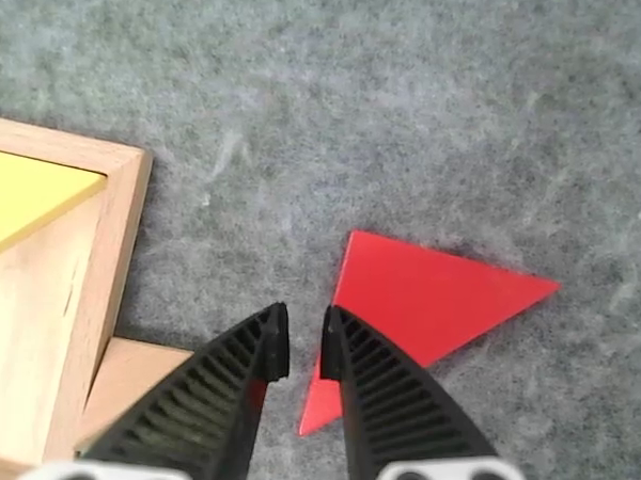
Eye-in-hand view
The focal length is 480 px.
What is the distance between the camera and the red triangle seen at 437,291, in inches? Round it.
Maybe 6 in.
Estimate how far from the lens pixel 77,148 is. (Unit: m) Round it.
Pixel 77,148 sits about 0.16 m away.
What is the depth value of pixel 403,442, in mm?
81 mm, roughly.
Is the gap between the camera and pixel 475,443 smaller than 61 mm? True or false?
False
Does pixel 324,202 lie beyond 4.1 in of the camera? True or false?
True
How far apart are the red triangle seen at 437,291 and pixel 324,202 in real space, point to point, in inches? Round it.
Close to 2 in.
